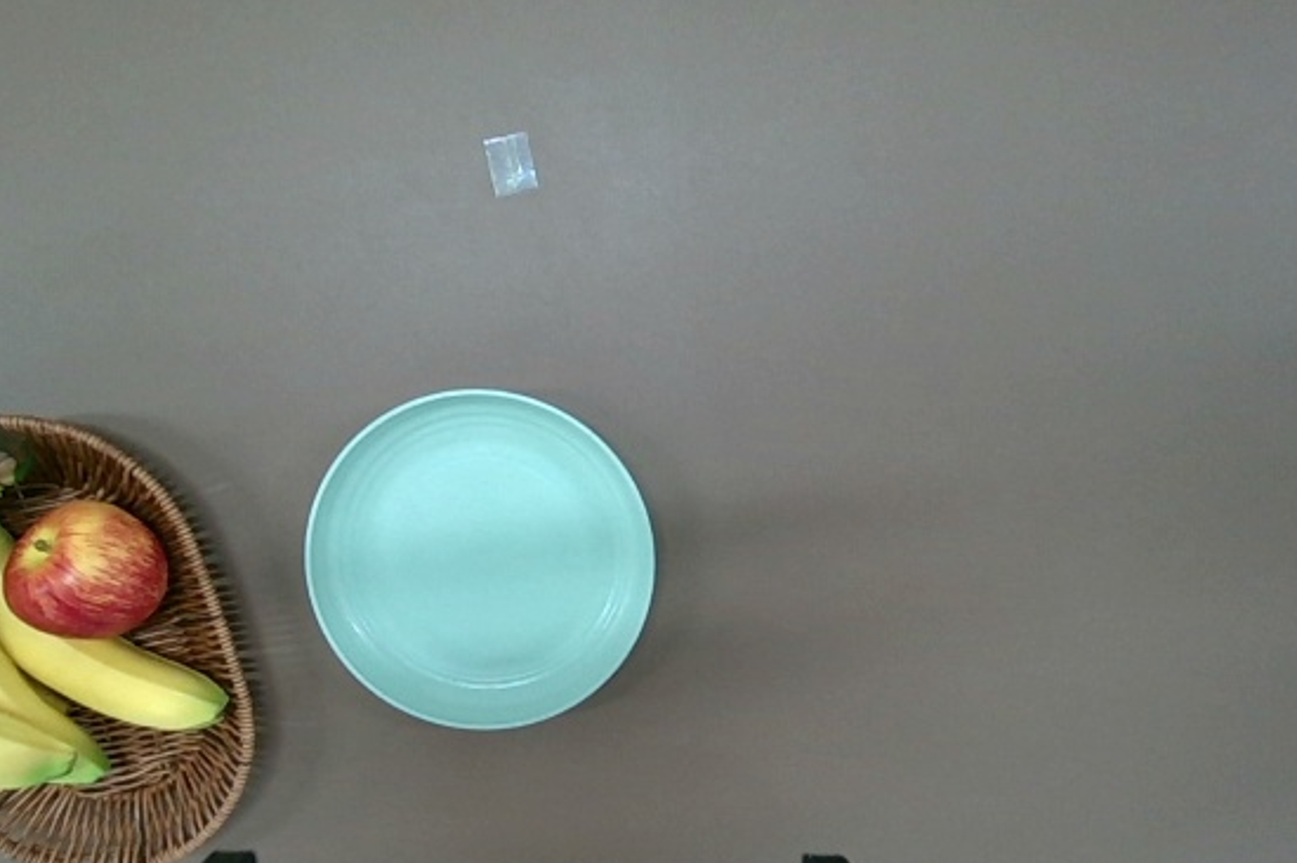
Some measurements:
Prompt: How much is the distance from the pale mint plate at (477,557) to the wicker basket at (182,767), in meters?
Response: Straight line: 0.224m.

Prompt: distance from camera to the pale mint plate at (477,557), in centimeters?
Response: It's roughly 53.7cm from the lens.

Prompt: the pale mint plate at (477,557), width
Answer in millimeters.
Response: I'd put it at 199mm.

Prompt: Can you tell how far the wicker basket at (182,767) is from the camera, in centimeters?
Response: 55.5cm.

